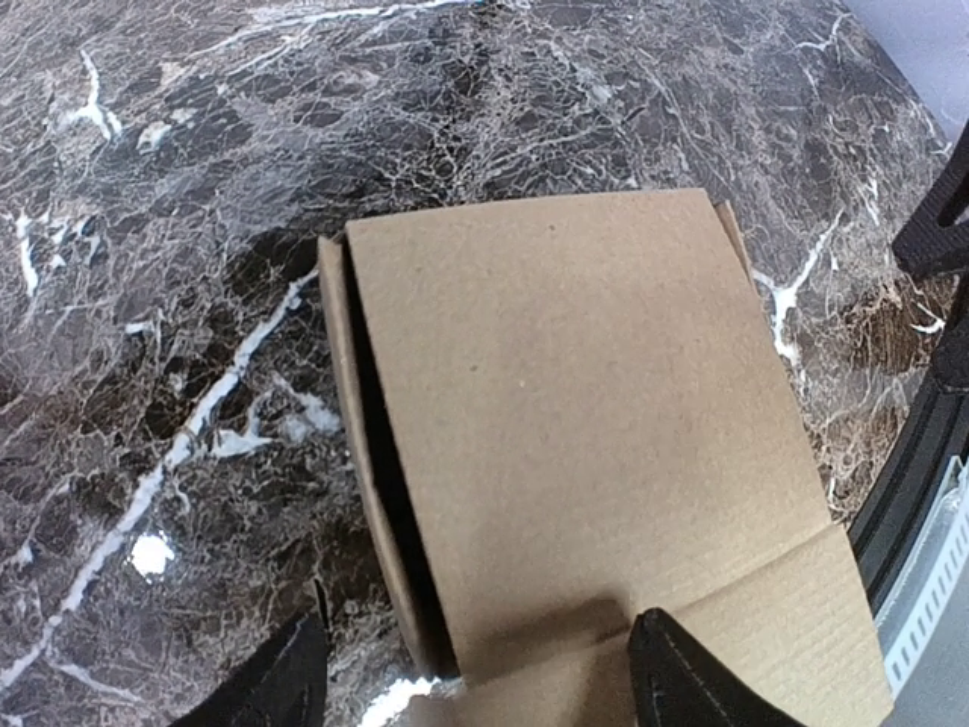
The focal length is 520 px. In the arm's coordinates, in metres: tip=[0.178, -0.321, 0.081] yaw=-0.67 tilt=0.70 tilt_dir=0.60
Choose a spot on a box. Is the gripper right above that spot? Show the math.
Box: at (580, 447)
Going straight down, the gripper lands at: (484, 641)
Offset right in the picture ≈ 0.019 m
Offset up in the picture ≈ 0.038 m
Picture right, in the arm's axes = (cos(yaw), sin(yaw)) = (cos(-0.67), sin(-0.67)) = (0.784, -0.621)
Picture up, in the arm's axes = (-sin(yaw), cos(yaw)) = (0.621, 0.784)
Move = offset right × picture right + offset up × picture up = 0.019 × (0.784, -0.621) + 0.038 × (0.621, 0.784) = (0.038, 0.018) m
Goal = tip + move = (0.178, -0.321) + (0.038, 0.018) = (0.216, -0.303) m
Length of the move = √(0.038² + 0.018²) = 0.042 m
Lined up (within 0.02 m)? 0.042 ≥ 0.02, so no
